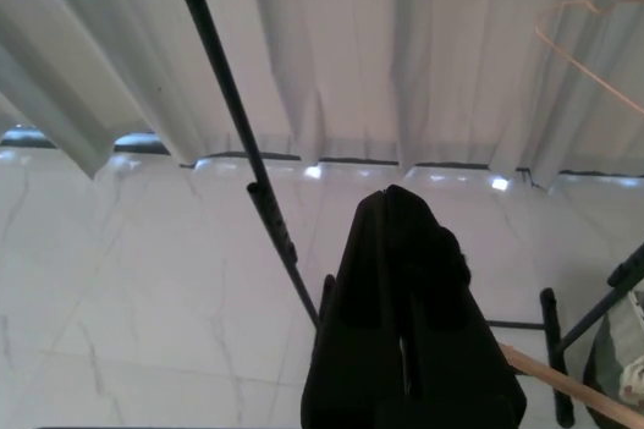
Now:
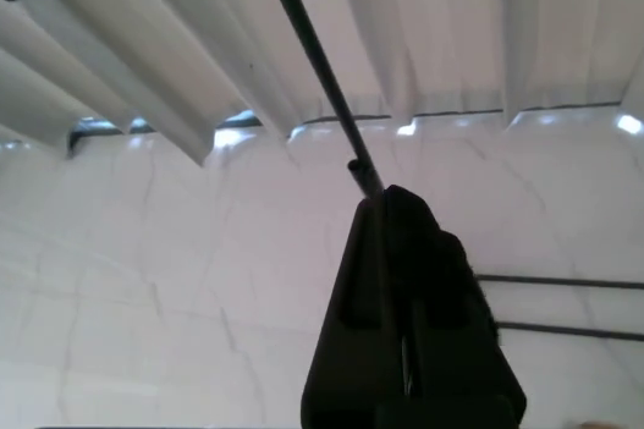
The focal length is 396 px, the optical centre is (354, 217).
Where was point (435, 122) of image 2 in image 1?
[340, 169]
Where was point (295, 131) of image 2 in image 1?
[199, 162]
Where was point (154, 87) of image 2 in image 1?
[43, 96]
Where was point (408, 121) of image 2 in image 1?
[314, 163]
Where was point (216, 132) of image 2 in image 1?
[113, 151]
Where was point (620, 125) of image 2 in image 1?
[494, 185]
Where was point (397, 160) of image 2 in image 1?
[300, 199]
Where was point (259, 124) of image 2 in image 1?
[162, 149]
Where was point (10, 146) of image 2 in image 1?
out of view
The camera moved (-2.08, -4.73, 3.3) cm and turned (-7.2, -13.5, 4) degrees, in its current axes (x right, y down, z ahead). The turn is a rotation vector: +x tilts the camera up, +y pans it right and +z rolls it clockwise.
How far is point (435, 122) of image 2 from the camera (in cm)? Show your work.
Same point in image 1: (340, 169)
Lens distortion: small
Without the rotation = (340, 169) rotated by (7.2, 13.5, -4) degrees = (430, 114)
Parallax in y = 114 − 122 = -8 px, too small to triangulate
Depth ≈ 159.8 cm
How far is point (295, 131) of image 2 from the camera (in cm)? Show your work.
Same point in image 1: (199, 162)
Lens distortion: small
Without the rotation = (199, 162) rotated by (7.2, 13.5, -4) degrees = (292, 122)
Parallax in y = 122 − 131 = -9 px, too small to triangulate
Depth ≈ 180.9 cm
